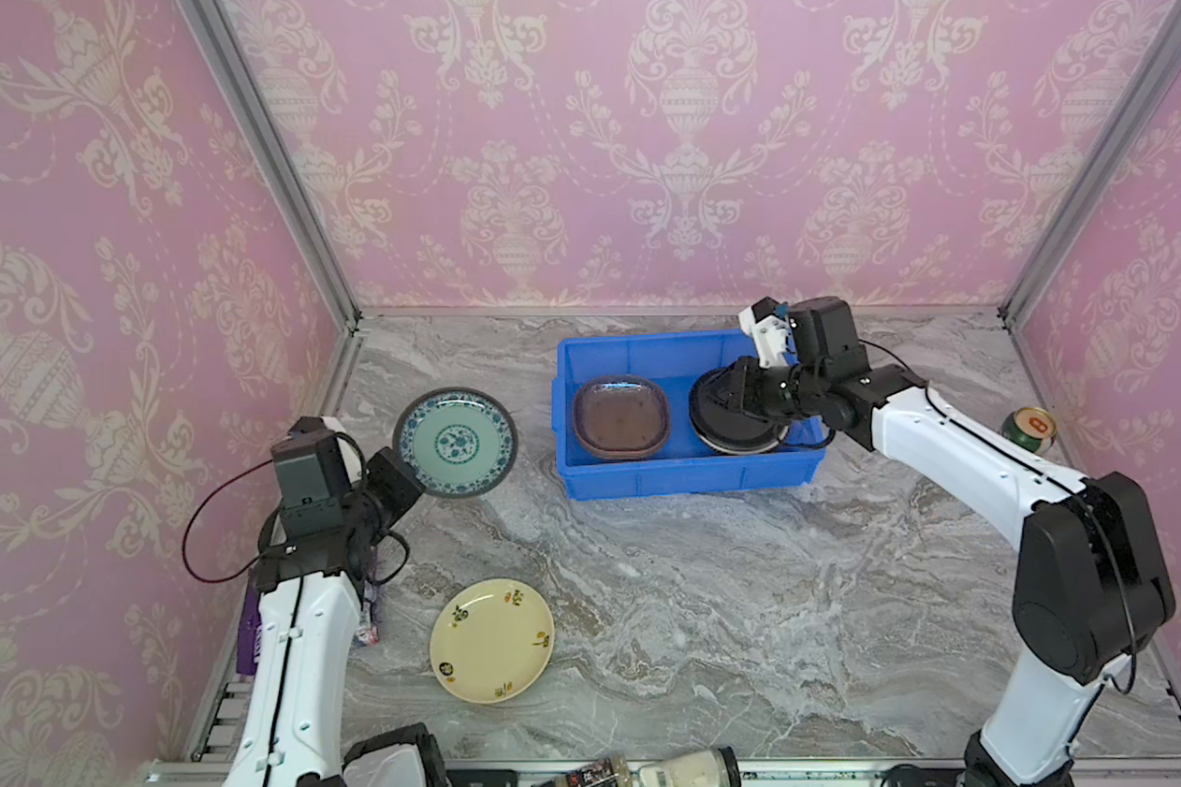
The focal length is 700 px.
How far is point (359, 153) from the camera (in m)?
1.035
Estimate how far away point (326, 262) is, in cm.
116.7
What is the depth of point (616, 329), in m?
1.214
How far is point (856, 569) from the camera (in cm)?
93.4
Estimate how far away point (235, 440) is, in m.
0.951
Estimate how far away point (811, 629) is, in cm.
88.3
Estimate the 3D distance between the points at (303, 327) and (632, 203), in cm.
57.8
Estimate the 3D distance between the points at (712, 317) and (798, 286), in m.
0.163
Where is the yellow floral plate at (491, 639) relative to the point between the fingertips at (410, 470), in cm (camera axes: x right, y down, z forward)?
9.3, 21.5, 2.4
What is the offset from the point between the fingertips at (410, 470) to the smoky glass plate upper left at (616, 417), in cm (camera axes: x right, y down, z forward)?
24.1, -5.1, 21.5
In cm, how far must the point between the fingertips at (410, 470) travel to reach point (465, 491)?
7.1
